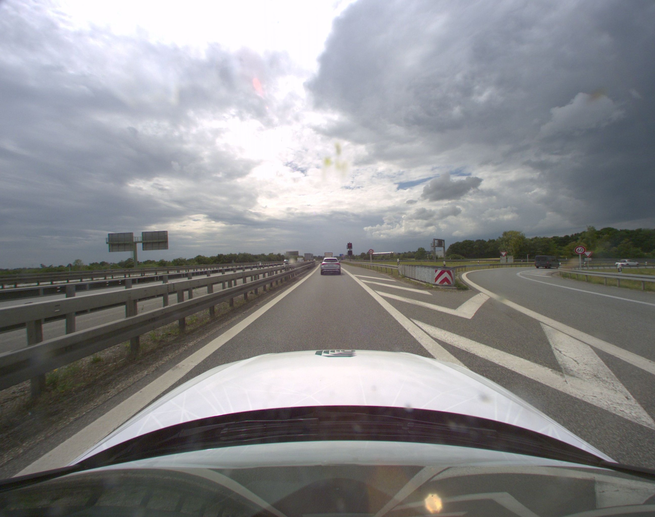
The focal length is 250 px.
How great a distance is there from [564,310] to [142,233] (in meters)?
70.7

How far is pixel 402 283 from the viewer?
14.4m

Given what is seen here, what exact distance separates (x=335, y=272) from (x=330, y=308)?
14.2 m

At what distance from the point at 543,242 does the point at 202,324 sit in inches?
3784

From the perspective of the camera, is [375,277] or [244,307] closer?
[244,307]

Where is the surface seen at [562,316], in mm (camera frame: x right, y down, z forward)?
(5951, 1506, 6332)

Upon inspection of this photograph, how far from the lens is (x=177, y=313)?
4.81 meters

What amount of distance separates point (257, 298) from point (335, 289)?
12.8 feet

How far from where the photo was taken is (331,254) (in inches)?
2636

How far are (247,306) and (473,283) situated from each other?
535 inches

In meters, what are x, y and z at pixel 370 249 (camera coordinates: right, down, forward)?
(5.96, -1.09, 37.73)

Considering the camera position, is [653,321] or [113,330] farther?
[653,321]

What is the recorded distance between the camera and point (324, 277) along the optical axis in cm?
2100

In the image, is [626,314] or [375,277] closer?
[626,314]

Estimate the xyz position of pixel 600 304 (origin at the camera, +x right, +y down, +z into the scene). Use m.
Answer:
(8.99, 1.56, 8.22)

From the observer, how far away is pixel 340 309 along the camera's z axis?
7231 mm

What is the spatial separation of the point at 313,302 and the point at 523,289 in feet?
35.9

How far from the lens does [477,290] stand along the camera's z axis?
11505mm

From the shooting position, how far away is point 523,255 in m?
76.4

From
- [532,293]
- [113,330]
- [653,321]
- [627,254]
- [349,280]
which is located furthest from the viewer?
[627,254]

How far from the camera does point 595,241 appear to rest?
73.8 m

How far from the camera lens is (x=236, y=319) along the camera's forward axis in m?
6.56

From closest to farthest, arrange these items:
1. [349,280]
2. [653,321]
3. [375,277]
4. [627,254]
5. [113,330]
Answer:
[113,330] → [653,321] → [349,280] → [375,277] → [627,254]
